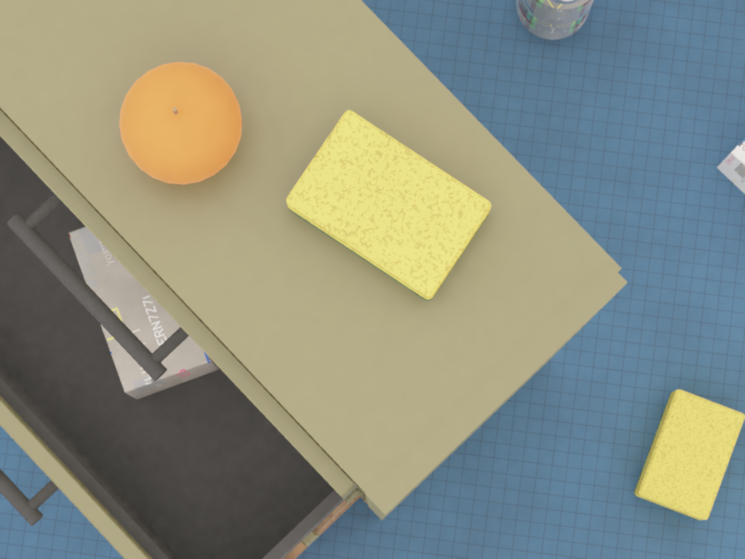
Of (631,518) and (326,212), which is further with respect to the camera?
(631,518)

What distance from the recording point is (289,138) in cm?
132.9

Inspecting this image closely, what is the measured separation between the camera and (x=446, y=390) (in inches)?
51.61

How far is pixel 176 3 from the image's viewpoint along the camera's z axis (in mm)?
1338

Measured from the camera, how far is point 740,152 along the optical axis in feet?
6.177

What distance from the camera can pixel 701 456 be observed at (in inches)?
74.56

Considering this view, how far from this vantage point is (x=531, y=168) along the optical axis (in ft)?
6.440

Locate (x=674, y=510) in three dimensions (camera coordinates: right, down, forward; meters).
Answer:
(0.266, 0.203, 1.923)

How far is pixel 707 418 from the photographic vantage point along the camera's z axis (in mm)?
1897

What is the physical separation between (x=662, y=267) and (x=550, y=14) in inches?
9.93

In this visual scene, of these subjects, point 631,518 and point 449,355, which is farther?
point 631,518

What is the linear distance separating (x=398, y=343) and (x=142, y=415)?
0.302m

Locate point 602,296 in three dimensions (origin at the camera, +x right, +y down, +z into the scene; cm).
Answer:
(13.8, 1.0, 131.7)

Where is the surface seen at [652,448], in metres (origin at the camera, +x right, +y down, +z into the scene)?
(0.245, 0.147, 1.910)

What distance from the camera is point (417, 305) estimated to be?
1.317 metres

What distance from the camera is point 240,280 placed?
4.326ft

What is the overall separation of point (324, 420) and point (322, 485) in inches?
9.61

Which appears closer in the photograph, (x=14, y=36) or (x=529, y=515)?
(x=14, y=36)

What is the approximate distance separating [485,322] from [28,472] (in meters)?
0.734

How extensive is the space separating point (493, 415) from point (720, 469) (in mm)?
204

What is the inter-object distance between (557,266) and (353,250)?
0.124 m
